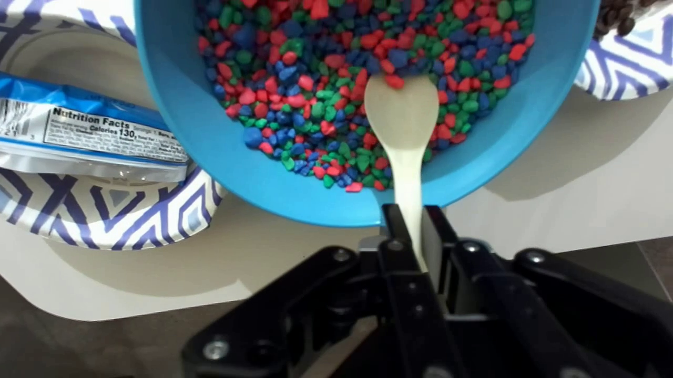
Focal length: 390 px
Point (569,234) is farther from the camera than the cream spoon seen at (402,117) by 6 inches.
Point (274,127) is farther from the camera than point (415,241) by 1 inch.
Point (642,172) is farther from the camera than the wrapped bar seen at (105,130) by 4 inches.
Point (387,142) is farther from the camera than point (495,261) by 3 inches.
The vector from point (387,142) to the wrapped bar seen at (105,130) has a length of 6 inches.
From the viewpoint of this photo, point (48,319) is 64 inches away.
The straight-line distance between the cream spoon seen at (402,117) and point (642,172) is 9 inches.
